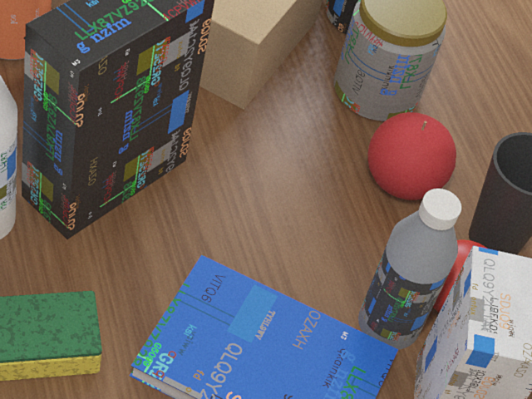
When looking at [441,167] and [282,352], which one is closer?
[282,352]

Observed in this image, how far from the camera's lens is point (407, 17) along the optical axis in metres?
1.169

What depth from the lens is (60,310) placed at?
1012 mm

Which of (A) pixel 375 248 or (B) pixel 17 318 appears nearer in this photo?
(B) pixel 17 318

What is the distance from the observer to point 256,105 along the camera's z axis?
1.231 metres

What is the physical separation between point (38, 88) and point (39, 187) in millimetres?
120

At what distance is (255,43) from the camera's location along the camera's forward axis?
1.156 m

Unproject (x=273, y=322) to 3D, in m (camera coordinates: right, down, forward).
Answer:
(0.007, 0.102, 1.060)

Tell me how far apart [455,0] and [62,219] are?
0.533 metres

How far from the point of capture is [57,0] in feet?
4.112

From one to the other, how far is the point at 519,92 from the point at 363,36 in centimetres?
21.8

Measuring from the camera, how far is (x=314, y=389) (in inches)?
40.40

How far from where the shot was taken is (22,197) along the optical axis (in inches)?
43.98

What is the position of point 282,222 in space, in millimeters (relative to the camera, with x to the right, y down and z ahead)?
(15, 21, 1148)

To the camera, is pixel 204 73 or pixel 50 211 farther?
pixel 204 73

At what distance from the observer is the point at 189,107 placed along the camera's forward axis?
1.106 m

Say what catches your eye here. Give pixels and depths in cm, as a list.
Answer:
- cup [504, 200]: 109.0 cm
- bottle [411, 271]: 99.5 cm

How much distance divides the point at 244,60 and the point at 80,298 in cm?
29.2
